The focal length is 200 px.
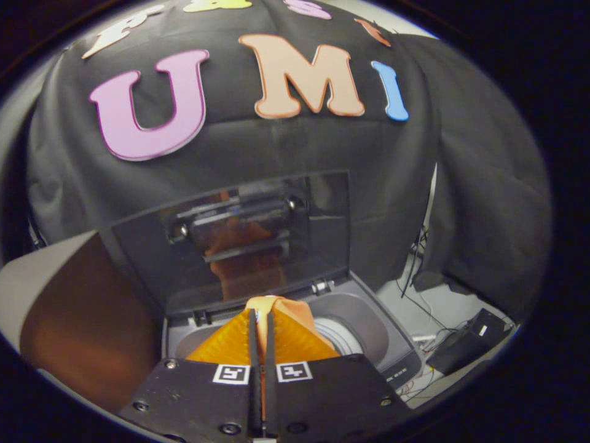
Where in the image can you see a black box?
(464,347)

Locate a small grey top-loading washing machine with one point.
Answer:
[388,344]

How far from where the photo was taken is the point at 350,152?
52.0 cm

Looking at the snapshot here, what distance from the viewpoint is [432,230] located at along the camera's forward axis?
0.91 meters

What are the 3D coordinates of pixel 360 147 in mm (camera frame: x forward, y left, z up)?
(526, -196, 241)

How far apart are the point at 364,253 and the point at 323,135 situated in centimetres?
50.2

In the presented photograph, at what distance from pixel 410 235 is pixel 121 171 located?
108.3 centimetres

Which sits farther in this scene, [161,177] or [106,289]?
[161,177]

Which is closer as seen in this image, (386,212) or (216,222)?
(216,222)

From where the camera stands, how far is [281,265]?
12.41 inches

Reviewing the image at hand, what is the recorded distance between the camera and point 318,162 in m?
0.50

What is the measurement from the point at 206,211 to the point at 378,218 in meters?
0.60

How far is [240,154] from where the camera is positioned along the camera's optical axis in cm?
41.8

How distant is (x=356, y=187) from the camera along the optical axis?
22.88 inches

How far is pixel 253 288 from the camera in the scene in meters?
0.32

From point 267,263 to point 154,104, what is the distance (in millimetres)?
453

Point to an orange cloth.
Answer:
[276,306]

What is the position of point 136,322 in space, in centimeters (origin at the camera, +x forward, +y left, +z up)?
(20.3, 24.3, -18.3)

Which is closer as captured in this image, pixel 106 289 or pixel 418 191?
pixel 106 289

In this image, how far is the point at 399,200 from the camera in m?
0.68
